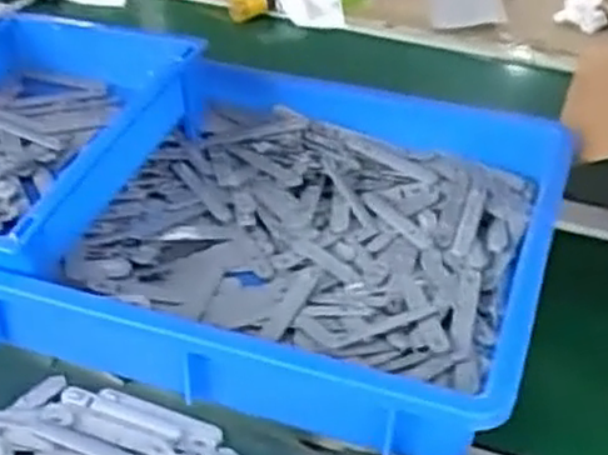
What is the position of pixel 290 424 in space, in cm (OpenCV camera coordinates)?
(-0.9, 13.7, 62.0)

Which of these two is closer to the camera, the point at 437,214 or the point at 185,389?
the point at 185,389

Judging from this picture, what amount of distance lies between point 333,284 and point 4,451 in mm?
287

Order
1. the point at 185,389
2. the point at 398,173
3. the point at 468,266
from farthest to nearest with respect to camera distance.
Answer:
the point at 398,173, the point at 468,266, the point at 185,389

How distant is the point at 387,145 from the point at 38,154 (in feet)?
1.042

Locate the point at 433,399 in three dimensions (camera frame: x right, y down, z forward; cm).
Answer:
(7.7, 10.3, 54.2)

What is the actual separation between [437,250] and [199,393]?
0.794 feet

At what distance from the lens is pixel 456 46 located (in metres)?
1.232

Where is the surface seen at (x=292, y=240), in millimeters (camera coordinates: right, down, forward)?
(-11, 12, 766)

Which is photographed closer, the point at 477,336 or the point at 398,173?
the point at 477,336

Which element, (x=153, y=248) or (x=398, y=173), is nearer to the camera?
(x=153, y=248)

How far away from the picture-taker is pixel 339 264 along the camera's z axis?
0.753 m

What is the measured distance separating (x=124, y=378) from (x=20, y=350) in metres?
0.089

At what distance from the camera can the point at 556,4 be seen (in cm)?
130.1

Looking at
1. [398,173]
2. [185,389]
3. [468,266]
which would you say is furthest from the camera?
[398,173]

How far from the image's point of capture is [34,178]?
2.476ft

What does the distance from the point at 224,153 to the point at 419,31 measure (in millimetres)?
475

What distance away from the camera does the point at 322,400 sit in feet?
1.912

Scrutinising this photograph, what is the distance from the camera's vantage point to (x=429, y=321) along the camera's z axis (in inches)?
26.27

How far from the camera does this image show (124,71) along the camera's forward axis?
870 mm

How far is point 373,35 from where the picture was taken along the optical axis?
1.258 meters

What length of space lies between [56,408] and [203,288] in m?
0.159

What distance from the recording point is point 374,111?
86.9 cm
